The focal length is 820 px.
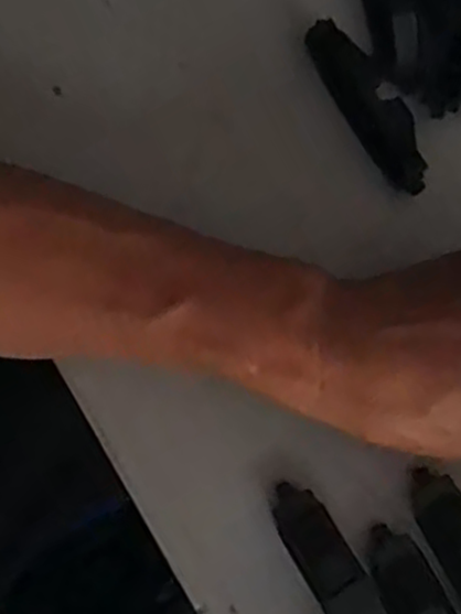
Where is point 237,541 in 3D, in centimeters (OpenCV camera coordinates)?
(0.3, 8.6, 30.7)

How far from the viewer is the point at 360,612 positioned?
283mm

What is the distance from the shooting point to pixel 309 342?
26.6 cm

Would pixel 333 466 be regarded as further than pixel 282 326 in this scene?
Yes

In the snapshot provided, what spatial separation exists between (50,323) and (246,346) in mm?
69

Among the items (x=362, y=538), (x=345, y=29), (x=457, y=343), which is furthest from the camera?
(x=345, y=29)

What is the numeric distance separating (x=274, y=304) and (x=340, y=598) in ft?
0.332

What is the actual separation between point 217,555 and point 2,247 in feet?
0.445

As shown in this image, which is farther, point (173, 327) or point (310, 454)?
point (310, 454)

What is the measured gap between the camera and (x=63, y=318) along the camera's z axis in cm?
27.8

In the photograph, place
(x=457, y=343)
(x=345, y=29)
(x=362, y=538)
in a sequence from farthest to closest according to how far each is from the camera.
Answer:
(x=345, y=29), (x=362, y=538), (x=457, y=343)

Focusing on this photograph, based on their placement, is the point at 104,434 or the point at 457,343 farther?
the point at 104,434

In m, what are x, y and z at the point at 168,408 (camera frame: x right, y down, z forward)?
(-0.024, 0.038, 0.313)

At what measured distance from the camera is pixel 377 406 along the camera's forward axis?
260mm

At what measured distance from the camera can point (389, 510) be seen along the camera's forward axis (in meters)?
0.307

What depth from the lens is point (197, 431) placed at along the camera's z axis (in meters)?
0.314

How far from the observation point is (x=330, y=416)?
267mm

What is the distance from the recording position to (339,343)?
26.4cm

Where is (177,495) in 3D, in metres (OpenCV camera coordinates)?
(-0.020, 0.070, 0.311)

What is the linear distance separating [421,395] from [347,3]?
17.6cm

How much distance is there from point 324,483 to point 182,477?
53mm

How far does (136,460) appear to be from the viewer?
31.3cm

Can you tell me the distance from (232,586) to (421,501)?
75mm
